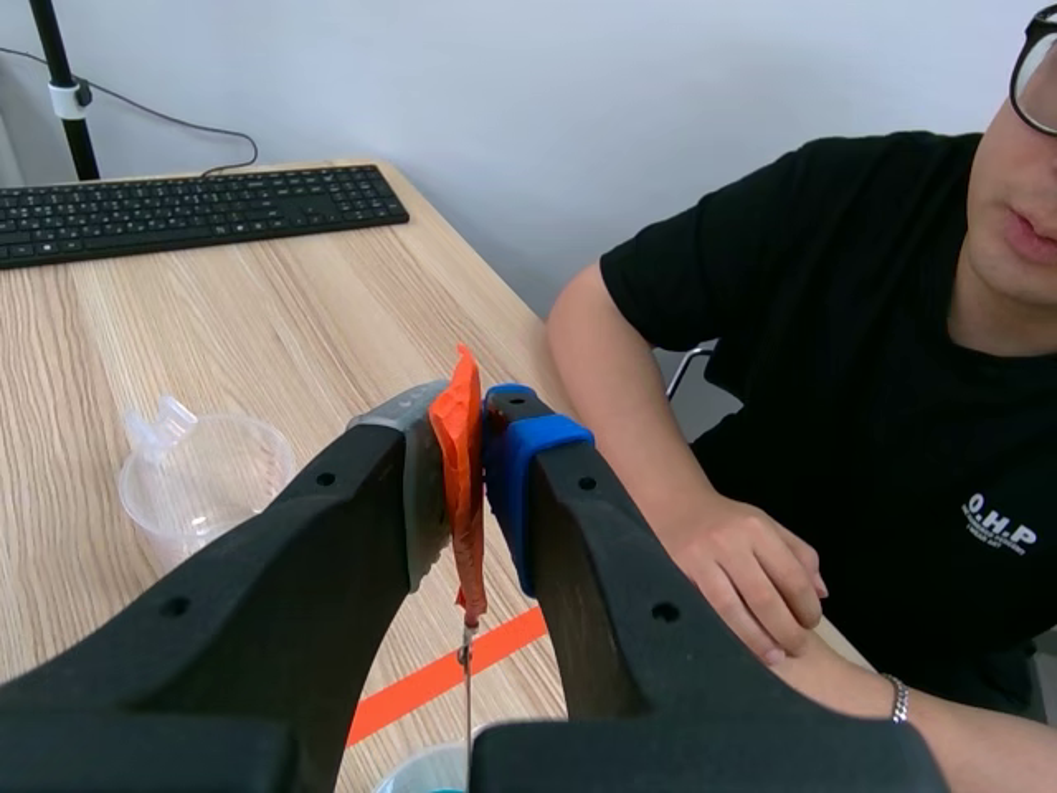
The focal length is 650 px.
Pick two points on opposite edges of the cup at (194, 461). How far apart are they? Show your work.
Real span ≈ 8.8 cm
Opposite edges: (124, 507), (257, 422)
Span in the image = √((257 − 124)² + (507 − 422)²) = 158 px
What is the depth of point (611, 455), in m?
0.54
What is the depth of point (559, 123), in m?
0.82
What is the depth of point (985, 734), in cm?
39.3
